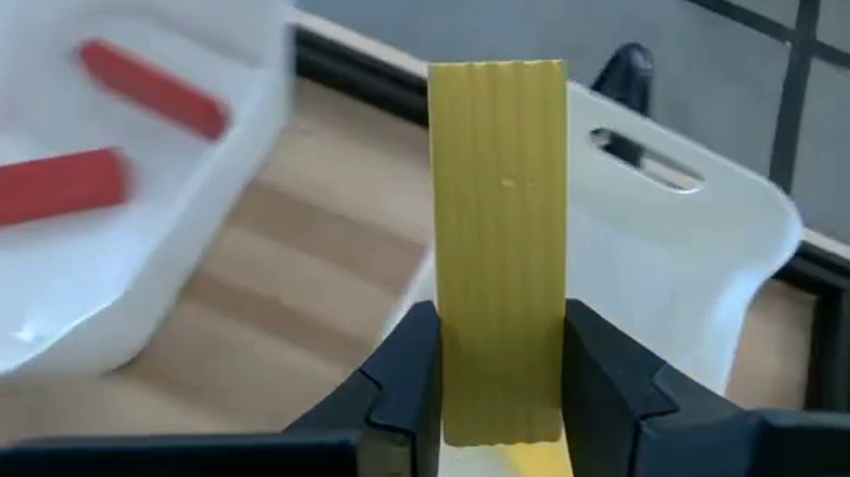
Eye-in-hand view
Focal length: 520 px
(1) Roughly how long would you say the yellow block at (x=495, y=99) is? Answer in mm.
Solution: approximately 68 millimeters
(2) how wide is the yellow block at (x=495, y=99), more than 40 millimeters? (Y/N)
Solution: N
(3) What distance separates the yellow block at (x=495, y=99) from the camera? Answer in mm.
Solution: approximately 90 millimeters
(4) Work out how far the red block at (x=34, y=190) is from the camera's viewpoint. Answer in mm.
Solution: approximately 248 millimeters
(5) So how far away from us is the red bar at (x=120, y=71) in this picture? Answer in mm.
Solution: approximately 273 millimeters
